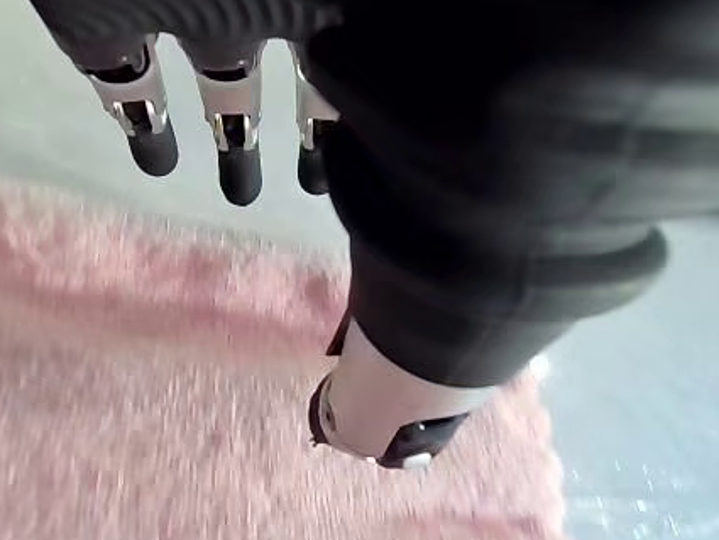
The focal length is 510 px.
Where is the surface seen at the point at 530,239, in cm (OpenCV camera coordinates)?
(2.1, -0.4, 6.7)

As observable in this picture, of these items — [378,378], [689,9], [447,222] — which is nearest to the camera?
[689,9]

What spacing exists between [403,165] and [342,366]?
0.205ft

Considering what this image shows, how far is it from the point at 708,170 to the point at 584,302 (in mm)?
22

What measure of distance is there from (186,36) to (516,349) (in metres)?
0.08

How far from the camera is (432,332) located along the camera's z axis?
8.2cm

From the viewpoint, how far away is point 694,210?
0.07 m

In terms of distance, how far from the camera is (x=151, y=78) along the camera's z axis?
141 millimetres

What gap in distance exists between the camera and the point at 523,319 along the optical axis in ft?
0.25

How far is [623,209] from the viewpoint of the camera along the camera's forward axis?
0.208ft

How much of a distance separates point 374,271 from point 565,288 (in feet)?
0.09

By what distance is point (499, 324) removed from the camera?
76 millimetres

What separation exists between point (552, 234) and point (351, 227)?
27mm

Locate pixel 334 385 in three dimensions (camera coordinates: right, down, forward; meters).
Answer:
(-0.006, 0.027, 0.121)

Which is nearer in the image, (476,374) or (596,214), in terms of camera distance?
(596,214)

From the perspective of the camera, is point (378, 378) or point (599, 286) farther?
point (378, 378)

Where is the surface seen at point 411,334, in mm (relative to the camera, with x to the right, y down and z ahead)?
(8, 10, 85)

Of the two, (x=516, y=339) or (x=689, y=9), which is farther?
(x=516, y=339)

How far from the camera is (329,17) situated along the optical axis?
71 millimetres

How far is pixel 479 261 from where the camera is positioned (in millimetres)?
70

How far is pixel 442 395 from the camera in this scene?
3.75 inches

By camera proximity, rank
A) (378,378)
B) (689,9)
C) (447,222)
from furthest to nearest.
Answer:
(378,378)
(447,222)
(689,9)
